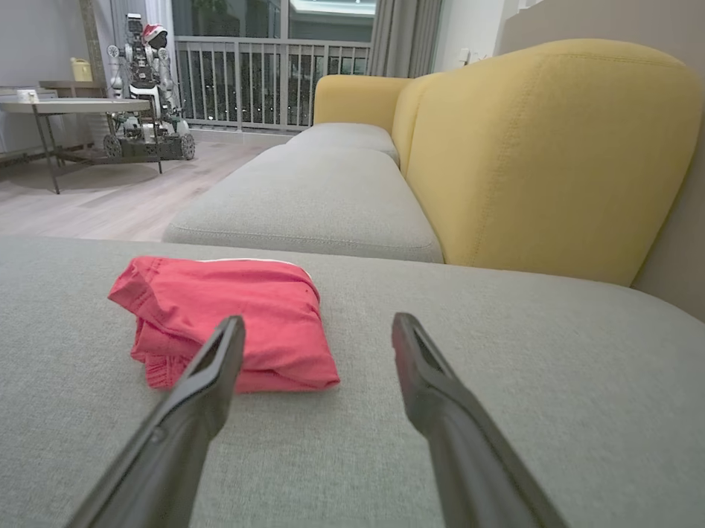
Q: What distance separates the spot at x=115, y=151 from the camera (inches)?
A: approx. 101.4 in
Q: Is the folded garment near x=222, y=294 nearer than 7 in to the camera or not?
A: no
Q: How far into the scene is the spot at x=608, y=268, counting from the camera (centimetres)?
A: approx. 64.2 cm
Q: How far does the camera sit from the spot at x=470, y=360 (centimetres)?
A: approx. 32.3 cm
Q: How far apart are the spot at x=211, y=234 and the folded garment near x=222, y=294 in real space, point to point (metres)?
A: approx. 0.450 m
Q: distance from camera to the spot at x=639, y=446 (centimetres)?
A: approx. 26.6 cm
